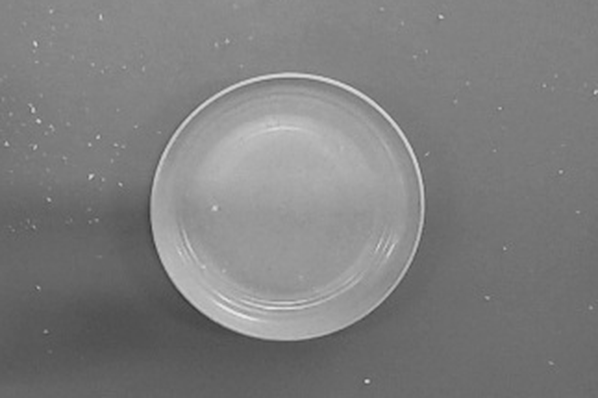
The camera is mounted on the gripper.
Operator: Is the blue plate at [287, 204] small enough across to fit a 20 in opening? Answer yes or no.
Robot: Yes
